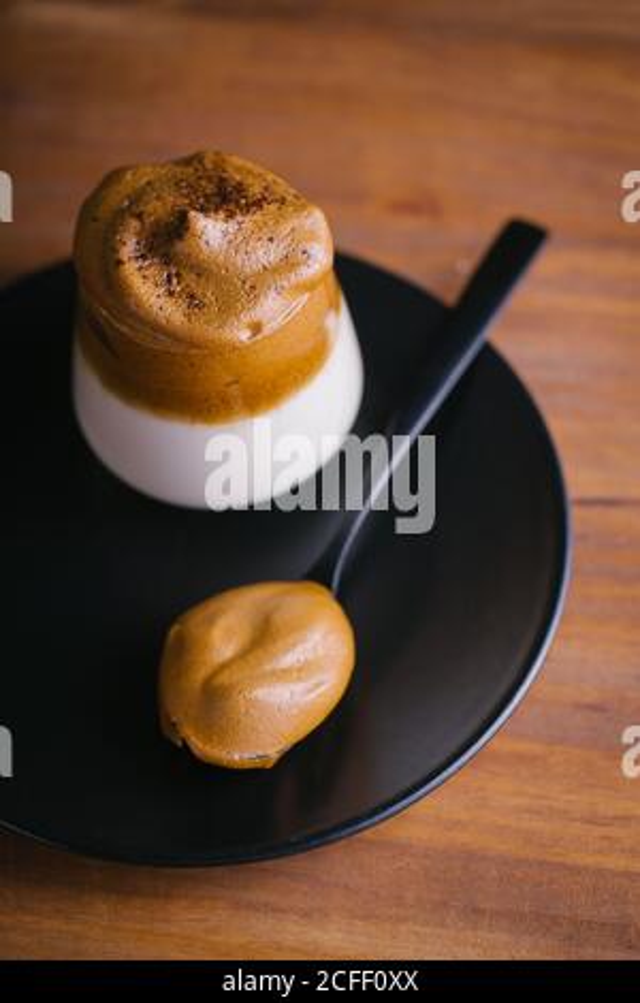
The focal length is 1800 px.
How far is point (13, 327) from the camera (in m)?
0.481
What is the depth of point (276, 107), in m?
0.563
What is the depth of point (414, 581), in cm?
44.1
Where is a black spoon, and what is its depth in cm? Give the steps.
Location: (440, 374)
Edges: (321, 579), (525, 225)
Span in the image = sqrt((525 - 321)**2 + (579 - 225)**2) = 409 px
Real span ~ 10.8 cm
Distance = focal length * real span / span in the image = 1800 * 10.8 / 409 = 47.5 cm
